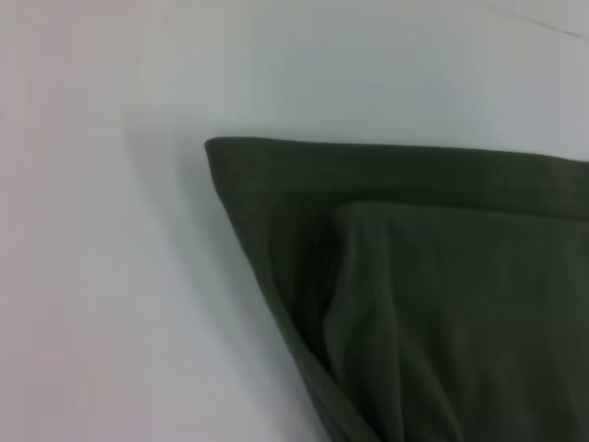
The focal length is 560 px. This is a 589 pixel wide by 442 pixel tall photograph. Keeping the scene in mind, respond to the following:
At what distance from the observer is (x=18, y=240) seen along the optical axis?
17.8cm

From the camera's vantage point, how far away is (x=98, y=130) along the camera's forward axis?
203mm

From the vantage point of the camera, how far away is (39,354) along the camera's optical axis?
0.553 feet

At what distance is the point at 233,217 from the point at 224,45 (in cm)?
8.1

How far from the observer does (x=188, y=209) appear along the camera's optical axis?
0.206m

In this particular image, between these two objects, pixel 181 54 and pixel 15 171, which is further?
pixel 181 54

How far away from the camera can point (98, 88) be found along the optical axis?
209mm

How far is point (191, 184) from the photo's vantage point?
21.0 centimetres

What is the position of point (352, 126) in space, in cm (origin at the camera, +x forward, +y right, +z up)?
(25.4, 2.9, 4.4)

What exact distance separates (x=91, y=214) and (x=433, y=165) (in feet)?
0.506

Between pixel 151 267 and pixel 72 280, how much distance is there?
0.083 ft

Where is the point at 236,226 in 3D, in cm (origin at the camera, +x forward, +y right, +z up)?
(20.9, -1.9, -0.1)

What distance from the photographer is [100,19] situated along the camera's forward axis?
0.723 feet

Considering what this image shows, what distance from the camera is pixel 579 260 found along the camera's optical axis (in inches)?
11.19

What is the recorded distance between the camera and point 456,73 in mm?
300

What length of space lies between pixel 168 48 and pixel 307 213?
88 mm

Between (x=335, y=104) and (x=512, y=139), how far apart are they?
0.106m

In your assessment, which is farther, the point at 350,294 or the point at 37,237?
the point at 350,294

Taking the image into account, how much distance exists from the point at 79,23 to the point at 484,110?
201mm

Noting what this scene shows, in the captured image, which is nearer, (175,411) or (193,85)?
(175,411)

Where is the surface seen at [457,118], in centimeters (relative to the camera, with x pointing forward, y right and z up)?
(28.7, 8.6, 5.4)
